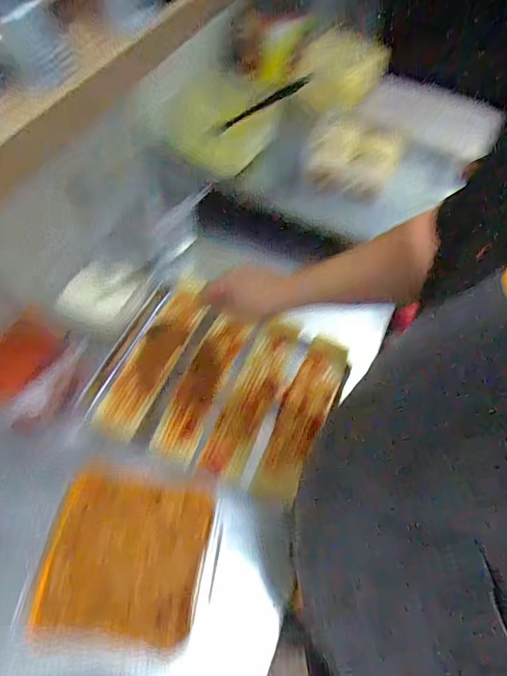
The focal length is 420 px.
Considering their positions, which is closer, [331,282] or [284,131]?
[331,282]

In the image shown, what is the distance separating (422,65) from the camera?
97.5 centimetres

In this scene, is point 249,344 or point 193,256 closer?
point 249,344

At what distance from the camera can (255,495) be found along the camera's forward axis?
67.9 centimetres

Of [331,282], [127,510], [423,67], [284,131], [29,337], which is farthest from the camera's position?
[423,67]

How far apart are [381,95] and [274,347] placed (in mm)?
634

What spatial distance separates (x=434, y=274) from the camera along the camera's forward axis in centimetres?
45.8

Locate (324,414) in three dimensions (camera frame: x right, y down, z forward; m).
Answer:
(0.125, 0.134, 0.728)

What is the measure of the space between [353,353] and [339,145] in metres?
0.434

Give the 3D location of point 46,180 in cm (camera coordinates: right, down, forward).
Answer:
(-34.0, -25.8, 68.3)

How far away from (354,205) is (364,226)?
0.215 ft

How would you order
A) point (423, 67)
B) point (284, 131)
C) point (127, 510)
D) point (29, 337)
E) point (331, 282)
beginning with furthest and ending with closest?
1. point (423, 67)
2. point (284, 131)
3. point (29, 337)
4. point (331, 282)
5. point (127, 510)

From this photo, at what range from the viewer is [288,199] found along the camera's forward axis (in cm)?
101.3

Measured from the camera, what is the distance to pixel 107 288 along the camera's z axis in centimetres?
72.2

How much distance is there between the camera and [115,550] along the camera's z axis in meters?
0.480

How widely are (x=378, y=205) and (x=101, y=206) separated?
21.91 inches

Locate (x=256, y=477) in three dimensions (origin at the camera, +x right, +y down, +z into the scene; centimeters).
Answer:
(0.5, 23.0, 68.6)

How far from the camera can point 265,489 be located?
685mm

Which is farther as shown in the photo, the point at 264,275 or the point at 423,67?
the point at 423,67

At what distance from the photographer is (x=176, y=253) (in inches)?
34.00

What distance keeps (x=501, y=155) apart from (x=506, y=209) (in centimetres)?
5.3

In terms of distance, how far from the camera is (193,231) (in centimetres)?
82.1

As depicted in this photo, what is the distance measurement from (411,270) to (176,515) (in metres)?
0.429
